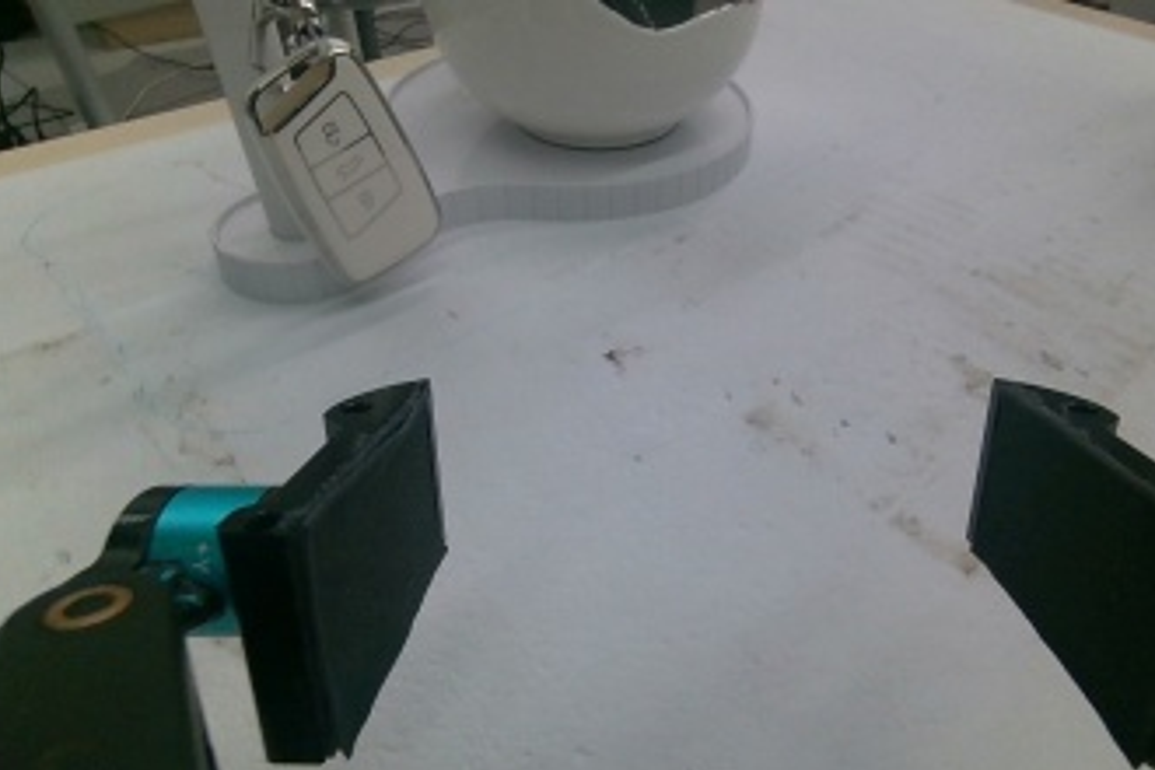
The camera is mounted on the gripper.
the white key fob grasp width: 4 cm
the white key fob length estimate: 7 cm
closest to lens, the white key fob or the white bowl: the white key fob
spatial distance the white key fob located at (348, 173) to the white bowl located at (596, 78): 10 cm
